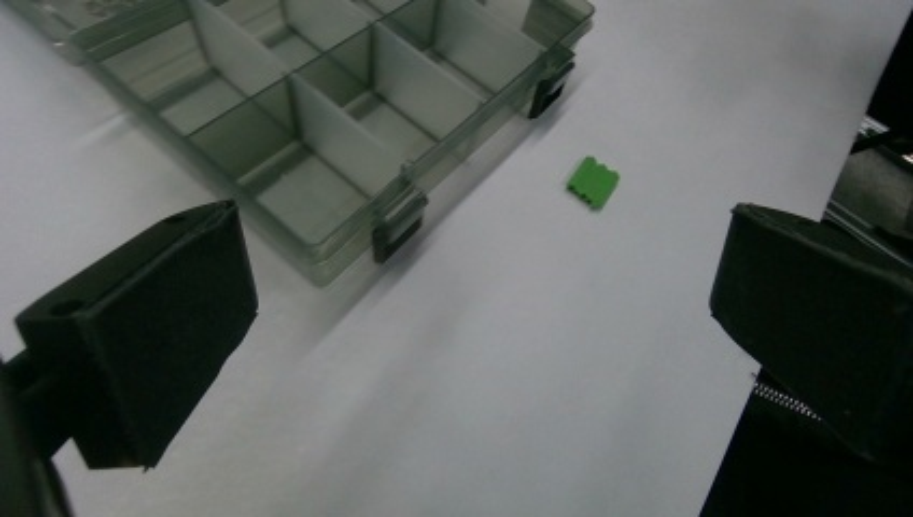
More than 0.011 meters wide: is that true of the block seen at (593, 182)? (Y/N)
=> Y.
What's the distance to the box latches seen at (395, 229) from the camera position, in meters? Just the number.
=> 0.18
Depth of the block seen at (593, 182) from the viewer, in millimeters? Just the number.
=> 236
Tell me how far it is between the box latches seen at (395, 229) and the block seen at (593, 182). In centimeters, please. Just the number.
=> 11
